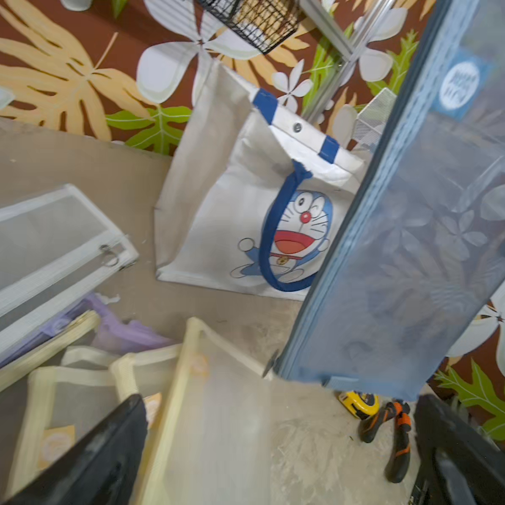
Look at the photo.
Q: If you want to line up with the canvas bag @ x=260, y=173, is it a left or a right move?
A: Left.
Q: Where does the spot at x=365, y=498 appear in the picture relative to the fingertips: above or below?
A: Below.
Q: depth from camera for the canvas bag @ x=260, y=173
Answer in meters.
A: Roughly 0.328m.
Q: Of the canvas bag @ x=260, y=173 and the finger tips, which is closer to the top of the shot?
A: The canvas bag @ x=260, y=173.
